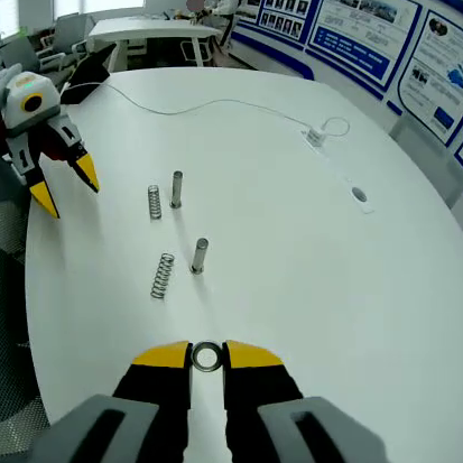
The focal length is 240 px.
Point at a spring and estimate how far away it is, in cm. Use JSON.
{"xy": [160, 284], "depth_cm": 25.5}
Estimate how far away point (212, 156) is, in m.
0.40
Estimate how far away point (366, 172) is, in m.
0.48
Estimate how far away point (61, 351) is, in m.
0.19
